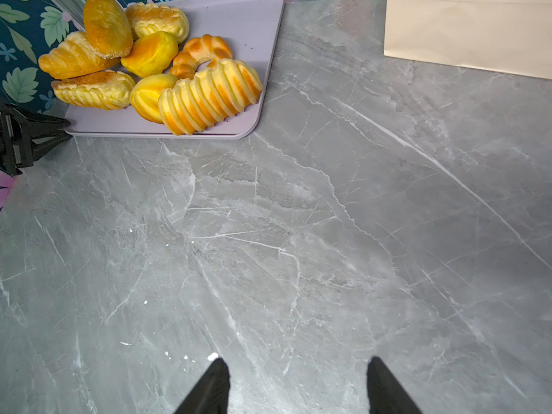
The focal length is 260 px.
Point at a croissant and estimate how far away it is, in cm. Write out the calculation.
Location: (203, 99)
Edge pixels: (162, 119), (256, 73)
Size in pixels = sqrt((256 - 162)**2 + (119 - 73)**2) = 105 px
Actual size ~ 14.7 cm
Depth = focal length * actual size / size in pixels = 260 * 14.7 / 105 = 36.4 cm
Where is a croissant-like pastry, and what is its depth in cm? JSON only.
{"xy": [73, 59], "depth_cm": 42.1}
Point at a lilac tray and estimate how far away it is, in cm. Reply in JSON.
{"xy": [242, 18], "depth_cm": 45.5}
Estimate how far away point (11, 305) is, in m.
0.40
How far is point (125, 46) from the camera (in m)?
0.42
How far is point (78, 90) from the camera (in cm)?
43.4
